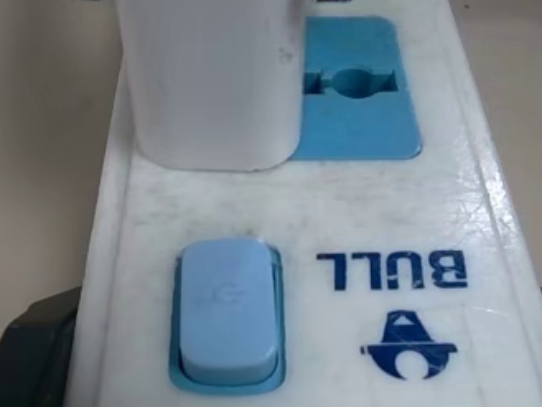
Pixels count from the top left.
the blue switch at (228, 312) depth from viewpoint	2.8 in.
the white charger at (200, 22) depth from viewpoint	2.9 in.
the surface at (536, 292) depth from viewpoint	3.1 in.
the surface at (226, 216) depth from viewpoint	3.3 in.
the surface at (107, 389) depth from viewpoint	2.7 in.
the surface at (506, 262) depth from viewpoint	3.2 in.
